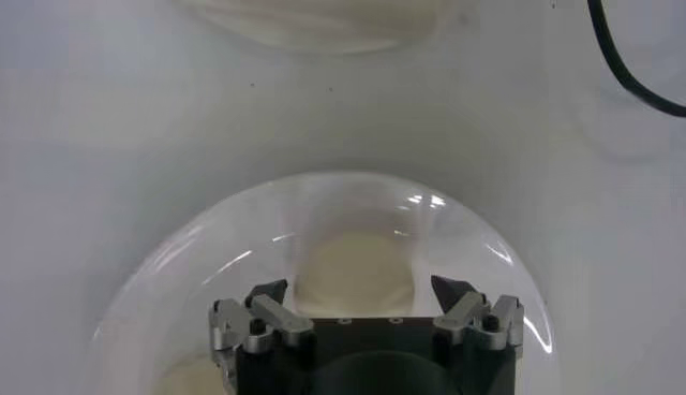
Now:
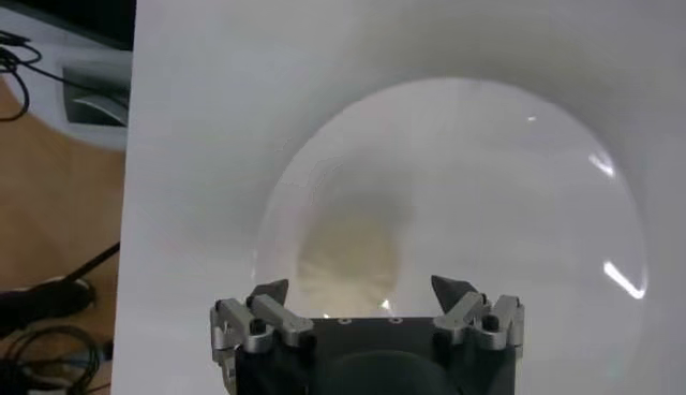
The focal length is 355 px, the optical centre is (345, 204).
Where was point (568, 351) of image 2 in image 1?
out of view
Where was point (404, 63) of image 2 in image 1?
[258, 149]
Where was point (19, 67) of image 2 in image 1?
out of view
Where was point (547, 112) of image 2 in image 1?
[427, 198]
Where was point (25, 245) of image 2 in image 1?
out of view
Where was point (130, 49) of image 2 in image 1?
out of view
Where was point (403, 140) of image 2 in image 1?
[264, 248]
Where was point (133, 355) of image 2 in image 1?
out of view
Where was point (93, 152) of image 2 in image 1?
out of view
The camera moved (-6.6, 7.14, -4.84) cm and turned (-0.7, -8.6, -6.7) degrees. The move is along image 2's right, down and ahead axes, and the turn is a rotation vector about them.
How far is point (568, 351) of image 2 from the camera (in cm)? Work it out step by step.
In image 1: out of view, so can't triangulate
Estimated depth: about 29.5 cm
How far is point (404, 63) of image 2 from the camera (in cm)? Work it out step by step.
In image 1: (258, 149)
Lens distortion: small
Without the rotation = (258, 149) rotated by (0.7, 8.6, 6.7) degrees = (320, 139)
Shift in x = 320 - 404 = -84 px
Pixels from centre = 320 - 345 = -25 px
Depth = (focal length * move right - pixels from centre * move ahead) / shift = (355 * (-6.6) - (-25) * (-4.84)) / (-84) = (-2343 - 121) / (-84) = -2464 / (-84) = 29.3 cm
